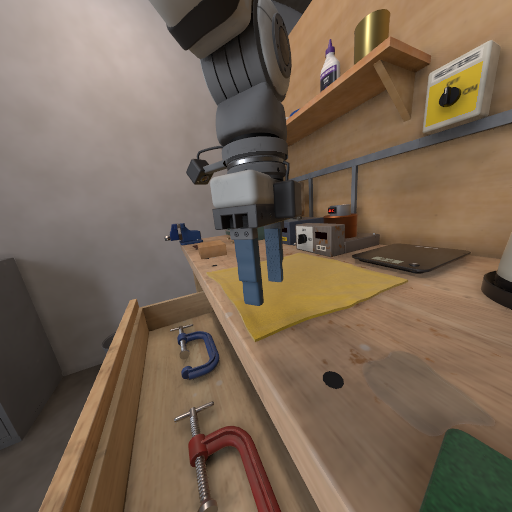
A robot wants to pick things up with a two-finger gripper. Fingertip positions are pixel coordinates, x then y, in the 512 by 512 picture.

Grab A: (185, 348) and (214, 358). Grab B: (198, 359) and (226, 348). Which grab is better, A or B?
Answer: B

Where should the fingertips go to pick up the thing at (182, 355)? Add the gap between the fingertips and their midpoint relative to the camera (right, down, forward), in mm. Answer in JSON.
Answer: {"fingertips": [[178, 361], [217, 345]], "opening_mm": 90, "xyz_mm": [-135, 230, 438]}

